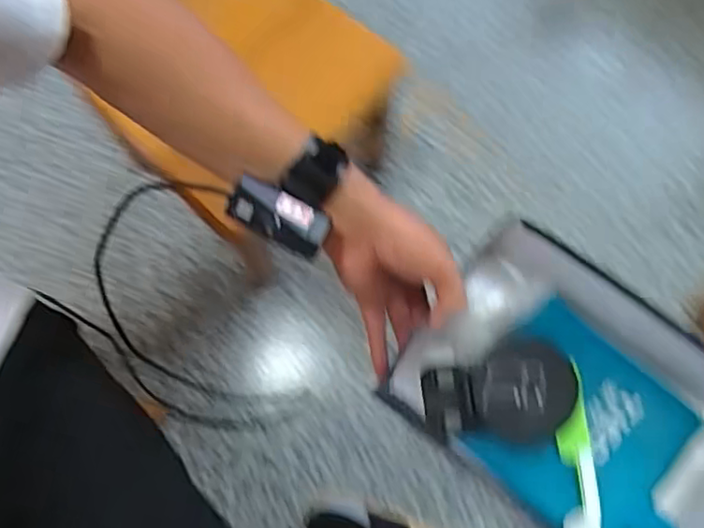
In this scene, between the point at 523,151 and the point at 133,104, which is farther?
the point at 523,151

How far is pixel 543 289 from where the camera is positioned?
1.817 ft

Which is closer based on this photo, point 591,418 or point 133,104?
point 133,104

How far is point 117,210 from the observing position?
3.196 feet

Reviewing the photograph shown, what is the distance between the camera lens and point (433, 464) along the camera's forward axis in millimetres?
889

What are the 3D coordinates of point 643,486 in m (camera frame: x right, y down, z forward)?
(0.254, 0.193, 0.558)

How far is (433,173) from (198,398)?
492 mm

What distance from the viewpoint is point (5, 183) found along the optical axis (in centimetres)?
98.7

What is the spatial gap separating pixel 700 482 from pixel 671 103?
2.405 feet

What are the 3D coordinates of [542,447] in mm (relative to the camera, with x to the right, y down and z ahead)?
(164, 157, 551)

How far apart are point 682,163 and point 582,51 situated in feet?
0.84

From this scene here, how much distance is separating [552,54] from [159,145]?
0.73 meters

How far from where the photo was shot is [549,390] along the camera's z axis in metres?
0.55

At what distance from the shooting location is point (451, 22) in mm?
1123

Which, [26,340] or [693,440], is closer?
[26,340]

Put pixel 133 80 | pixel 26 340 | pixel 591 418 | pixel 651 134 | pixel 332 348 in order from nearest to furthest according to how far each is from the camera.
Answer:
pixel 133 80 → pixel 26 340 → pixel 591 418 → pixel 332 348 → pixel 651 134

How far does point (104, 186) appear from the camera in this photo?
98.0 centimetres

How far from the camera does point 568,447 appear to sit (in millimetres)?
544

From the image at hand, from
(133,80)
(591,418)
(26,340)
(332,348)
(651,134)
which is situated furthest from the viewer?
(651,134)

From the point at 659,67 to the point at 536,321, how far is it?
77.1 centimetres

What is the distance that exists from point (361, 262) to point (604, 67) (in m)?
0.83

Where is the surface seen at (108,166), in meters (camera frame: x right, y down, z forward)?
(-0.376, -0.151, 0.981)

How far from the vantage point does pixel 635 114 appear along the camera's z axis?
42.05 inches
